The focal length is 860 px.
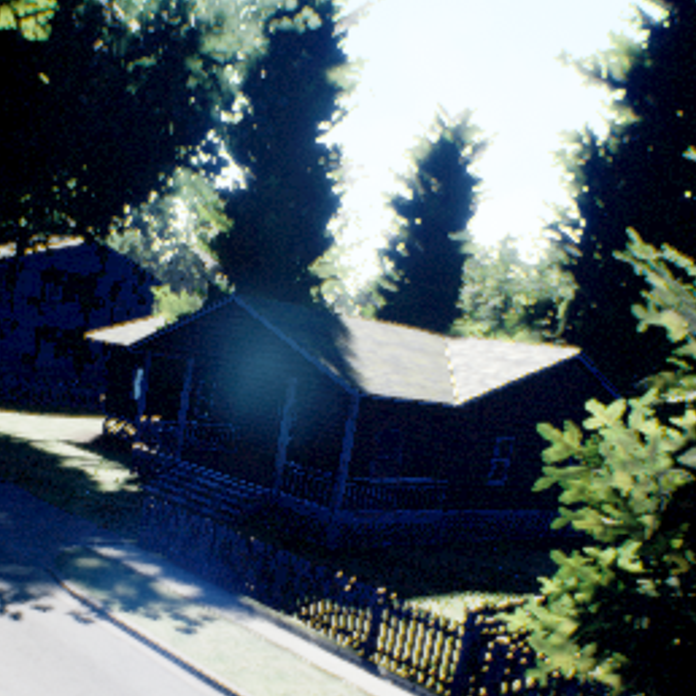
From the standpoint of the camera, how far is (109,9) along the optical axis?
33.0 metres

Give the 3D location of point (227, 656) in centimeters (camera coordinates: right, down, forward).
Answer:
(-197, 514, 1360)

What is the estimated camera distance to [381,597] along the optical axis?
49.7 ft

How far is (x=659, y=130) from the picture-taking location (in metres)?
38.5

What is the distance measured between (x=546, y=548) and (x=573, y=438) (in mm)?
19603

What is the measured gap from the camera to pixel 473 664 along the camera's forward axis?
46.6 ft

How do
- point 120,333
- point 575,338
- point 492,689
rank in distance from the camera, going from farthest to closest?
point 120,333 > point 575,338 > point 492,689

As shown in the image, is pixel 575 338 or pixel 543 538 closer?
pixel 543 538

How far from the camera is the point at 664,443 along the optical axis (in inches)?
413

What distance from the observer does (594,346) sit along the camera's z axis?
3471 centimetres

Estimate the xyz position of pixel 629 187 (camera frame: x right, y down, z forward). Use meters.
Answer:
(10.40, -5.69, 36.21)

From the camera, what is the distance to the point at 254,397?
33817mm

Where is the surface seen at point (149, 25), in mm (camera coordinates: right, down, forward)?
(-8183, -12673, 36501)

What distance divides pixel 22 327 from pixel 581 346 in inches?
1272

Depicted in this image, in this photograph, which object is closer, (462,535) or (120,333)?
(462,535)

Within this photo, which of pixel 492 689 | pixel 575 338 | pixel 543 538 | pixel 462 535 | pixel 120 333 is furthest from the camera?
pixel 120 333

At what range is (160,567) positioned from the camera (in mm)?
18254

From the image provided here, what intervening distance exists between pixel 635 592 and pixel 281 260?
28463mm

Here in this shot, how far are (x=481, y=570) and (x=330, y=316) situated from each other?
9.79 metres

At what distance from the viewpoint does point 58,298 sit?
2074 inches

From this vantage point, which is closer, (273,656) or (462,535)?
(273,656)

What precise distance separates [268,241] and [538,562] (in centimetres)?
1706

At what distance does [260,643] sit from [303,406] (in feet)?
58.0
